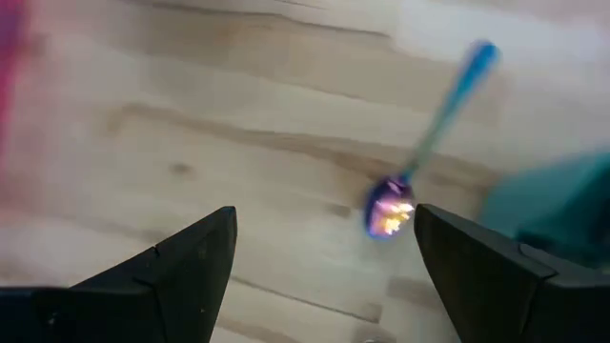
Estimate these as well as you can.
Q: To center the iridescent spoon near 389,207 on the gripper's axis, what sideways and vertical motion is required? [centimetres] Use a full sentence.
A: The alignment correction needed for the iridescent spoon near 389,207 in the gripper frame is 5.7 cm to the right and 5.9 cm down.
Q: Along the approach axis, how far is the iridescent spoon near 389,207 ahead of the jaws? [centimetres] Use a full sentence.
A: Measured along the approach axis, the fingertips are short of the iridescent spoon near 389,207 by 12.4 cm.
